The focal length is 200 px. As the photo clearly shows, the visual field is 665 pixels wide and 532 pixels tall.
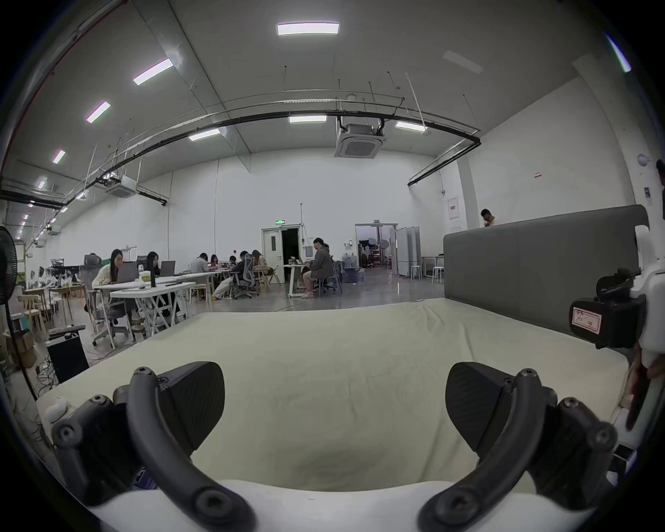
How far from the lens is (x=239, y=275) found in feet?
14.36

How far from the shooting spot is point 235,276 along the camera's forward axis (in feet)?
14.23

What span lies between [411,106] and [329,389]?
6.74m

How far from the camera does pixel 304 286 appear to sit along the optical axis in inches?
188.31

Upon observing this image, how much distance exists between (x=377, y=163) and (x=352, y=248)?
3746 millimetres

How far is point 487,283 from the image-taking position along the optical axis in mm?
951

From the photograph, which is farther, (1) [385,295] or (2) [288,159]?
(2) [288,159]

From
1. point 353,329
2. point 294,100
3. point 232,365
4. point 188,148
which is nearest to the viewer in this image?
point 232,365

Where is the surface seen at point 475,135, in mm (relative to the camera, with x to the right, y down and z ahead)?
(5576, -5106, 5229)

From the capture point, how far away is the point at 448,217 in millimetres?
7580

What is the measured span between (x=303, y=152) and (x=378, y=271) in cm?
577.1

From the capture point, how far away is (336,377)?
1.815 ft

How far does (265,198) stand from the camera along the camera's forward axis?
6916 millimetres

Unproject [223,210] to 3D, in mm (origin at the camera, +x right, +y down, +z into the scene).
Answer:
(-4228, -2198, 6726)

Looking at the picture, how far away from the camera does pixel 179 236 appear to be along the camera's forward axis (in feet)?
21.32

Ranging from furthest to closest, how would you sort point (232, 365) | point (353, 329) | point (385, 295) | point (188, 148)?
point (188, 148) > point (385, 295) > point (353, 329) > point (232, 365)

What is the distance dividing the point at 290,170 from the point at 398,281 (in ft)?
18.77

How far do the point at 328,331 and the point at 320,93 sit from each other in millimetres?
5813

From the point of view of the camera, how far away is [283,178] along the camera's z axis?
6.95 meters

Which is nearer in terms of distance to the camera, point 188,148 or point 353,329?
point 353,329

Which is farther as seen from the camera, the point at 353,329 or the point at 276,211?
the point at 276,211

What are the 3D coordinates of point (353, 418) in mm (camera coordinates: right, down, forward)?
(47, 353, 367)

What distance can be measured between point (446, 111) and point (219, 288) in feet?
27.15
